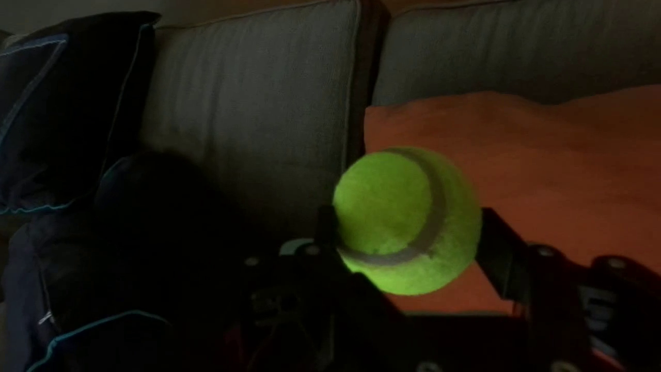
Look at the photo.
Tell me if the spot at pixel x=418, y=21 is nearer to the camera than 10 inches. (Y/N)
N.
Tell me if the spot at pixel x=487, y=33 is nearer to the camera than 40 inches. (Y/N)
Y.
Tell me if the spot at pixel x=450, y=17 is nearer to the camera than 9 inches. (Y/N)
N.
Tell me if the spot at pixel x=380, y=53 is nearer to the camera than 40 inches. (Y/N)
Y.
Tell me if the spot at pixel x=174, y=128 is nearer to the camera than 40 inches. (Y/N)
Y.
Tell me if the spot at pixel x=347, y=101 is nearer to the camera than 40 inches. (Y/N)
Y.
